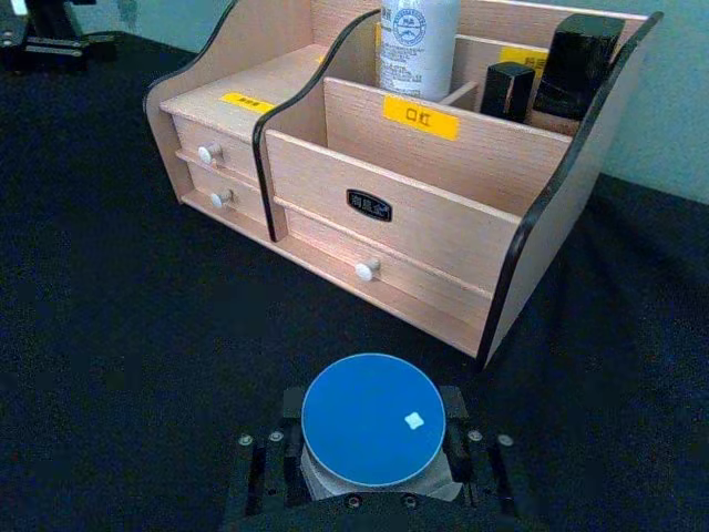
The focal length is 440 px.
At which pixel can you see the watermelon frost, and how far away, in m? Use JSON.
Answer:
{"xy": [373, 419], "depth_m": 0.139}

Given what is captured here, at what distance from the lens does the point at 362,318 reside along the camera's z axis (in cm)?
27.0

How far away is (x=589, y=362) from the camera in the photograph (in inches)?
9.43

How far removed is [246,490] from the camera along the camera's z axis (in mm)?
117

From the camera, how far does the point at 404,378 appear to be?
5.77 inches

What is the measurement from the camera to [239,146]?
0.950 ft

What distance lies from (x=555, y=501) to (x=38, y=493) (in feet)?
0.77

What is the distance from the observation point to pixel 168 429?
221mm

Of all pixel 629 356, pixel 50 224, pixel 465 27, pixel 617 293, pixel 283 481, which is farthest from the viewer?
pixel 50 224

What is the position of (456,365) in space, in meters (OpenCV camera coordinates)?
(0.059, 0.055, 0.242)

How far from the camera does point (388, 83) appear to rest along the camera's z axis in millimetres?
264

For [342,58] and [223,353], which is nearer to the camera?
[223,353]

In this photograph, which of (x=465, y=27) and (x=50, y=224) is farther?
(x=50, y=224)

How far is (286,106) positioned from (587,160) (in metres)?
0.18

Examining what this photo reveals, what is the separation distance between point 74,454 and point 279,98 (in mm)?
253

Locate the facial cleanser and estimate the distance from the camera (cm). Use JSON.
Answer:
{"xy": [419, 44], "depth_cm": 24.1}

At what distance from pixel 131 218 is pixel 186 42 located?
18.08 inches

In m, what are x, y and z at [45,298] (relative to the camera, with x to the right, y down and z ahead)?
(-0.206, 0.022, 0.291)

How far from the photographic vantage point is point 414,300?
0.27 meters
